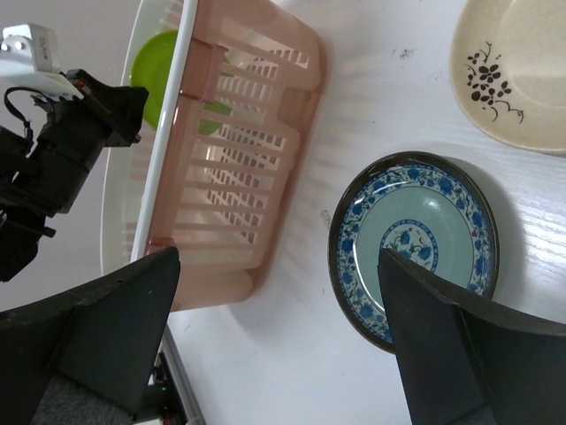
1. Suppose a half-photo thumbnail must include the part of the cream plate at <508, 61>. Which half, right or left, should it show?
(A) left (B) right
B
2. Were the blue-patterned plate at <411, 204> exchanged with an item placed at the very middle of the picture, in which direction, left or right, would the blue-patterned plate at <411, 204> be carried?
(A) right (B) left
B
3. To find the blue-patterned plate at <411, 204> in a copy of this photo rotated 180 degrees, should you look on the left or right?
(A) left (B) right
A
